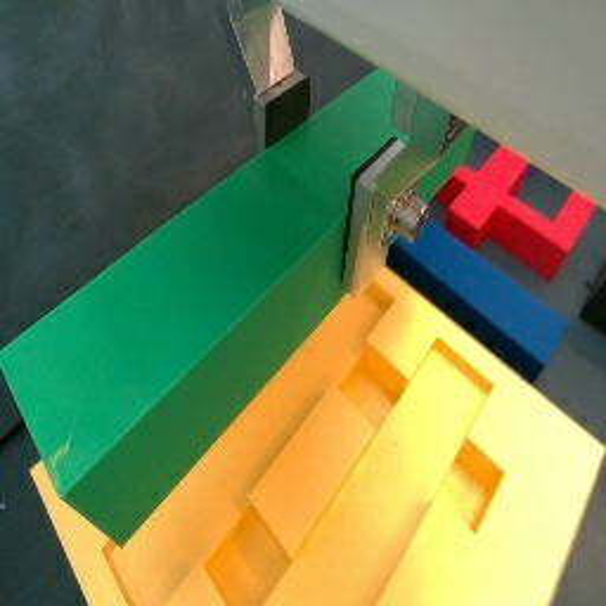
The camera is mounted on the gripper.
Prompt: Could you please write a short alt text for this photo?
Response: A robot gripper holds a long block above a board with recessed slots, with other coloured pieces lying nearby.

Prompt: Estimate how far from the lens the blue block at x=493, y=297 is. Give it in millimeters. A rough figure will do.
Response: The blue block at x=493, y=297 sits about 274 millimetres away.

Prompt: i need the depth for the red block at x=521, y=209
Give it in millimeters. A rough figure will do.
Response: Roughly 326 millimetres from the viewpoint.

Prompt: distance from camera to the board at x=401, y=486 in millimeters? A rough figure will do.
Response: Close to 208 millimetres.

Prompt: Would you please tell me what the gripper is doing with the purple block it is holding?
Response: The block it's holding is green, not purple.

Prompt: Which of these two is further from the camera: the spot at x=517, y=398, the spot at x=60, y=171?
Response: The spot at x=60, y=171 is further.

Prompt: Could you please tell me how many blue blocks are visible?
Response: There is one blue block visible.

